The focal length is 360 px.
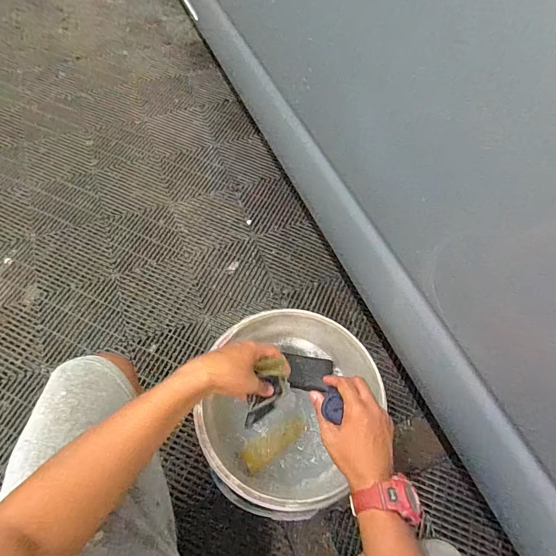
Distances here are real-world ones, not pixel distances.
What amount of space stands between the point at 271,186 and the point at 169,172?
1.092ft

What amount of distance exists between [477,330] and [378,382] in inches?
7.58

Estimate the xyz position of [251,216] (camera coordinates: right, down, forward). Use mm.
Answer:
(-81, -185, 1087)

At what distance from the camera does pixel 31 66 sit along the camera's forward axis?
4.423 ft

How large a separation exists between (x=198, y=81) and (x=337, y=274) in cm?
94.8

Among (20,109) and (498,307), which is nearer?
(498,307)

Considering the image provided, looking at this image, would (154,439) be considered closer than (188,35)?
Yes

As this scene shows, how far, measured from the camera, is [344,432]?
1.518ft

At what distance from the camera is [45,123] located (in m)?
1.230

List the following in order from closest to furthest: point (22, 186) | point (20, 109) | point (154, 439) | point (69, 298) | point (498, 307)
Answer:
point (154, 439), point (498, 307), point (69, 298), point (22, 186), point (20, 109)

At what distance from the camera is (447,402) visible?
0.520 m

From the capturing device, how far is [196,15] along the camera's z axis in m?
1.087

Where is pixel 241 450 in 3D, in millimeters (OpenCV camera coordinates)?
(-65, 308, 621)

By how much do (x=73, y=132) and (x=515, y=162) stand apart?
1.292 metres

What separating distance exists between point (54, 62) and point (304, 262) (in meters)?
1.259

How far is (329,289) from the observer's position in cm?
98.7

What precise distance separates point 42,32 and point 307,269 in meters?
1.519

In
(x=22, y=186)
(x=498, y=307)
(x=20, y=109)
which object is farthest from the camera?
(x=20, y=109)

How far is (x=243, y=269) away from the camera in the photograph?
3.289 feet

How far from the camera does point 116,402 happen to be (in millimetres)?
461

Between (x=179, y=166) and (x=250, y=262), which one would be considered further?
(x=179, y=166)

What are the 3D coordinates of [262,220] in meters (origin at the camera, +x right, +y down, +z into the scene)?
(-0.048, -0.173, 1.086)

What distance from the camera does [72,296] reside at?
0.929 m
